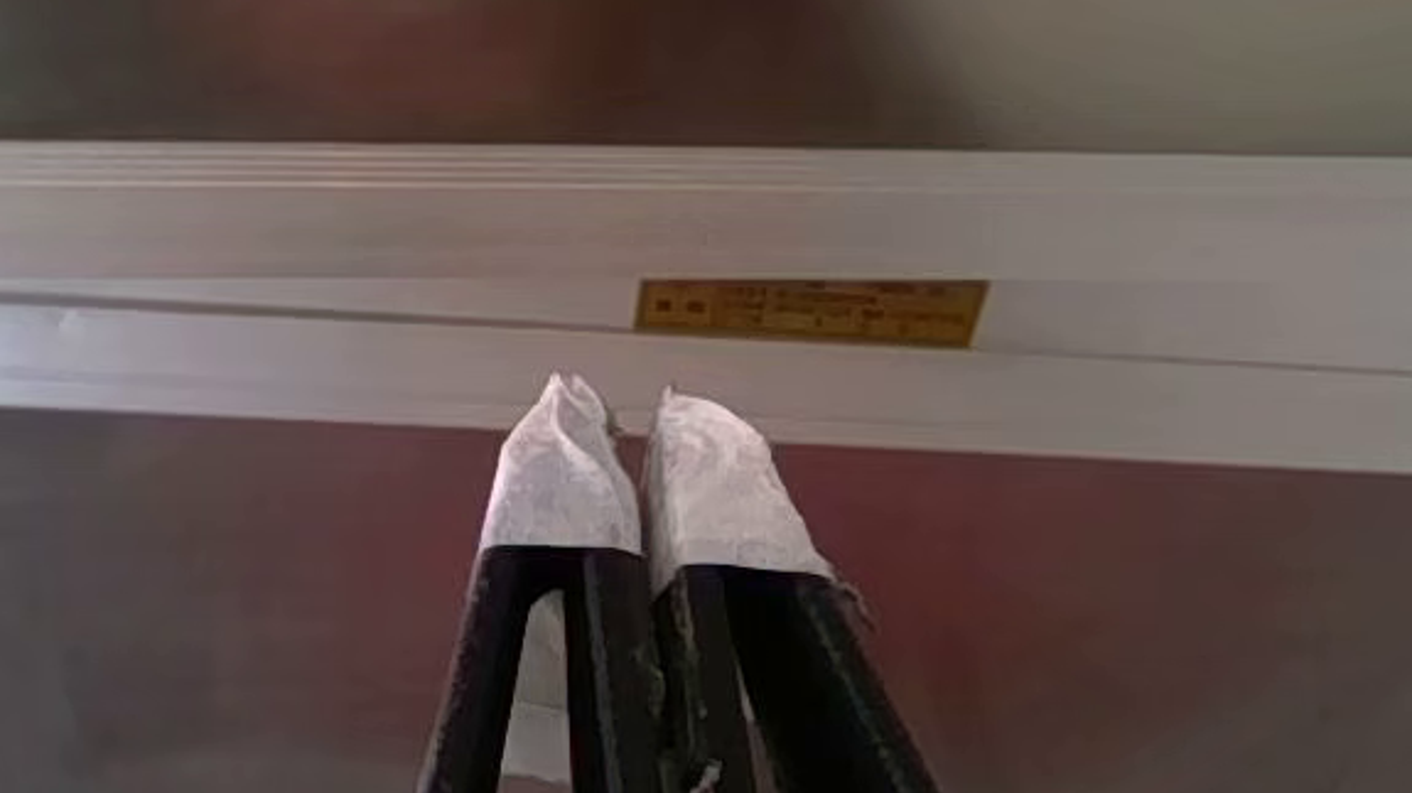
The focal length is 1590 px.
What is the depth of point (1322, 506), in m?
0.440
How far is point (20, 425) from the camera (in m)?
0.425
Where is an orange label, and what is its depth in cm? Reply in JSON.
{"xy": [811, 310], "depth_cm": 39.5}
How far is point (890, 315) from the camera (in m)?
0.397
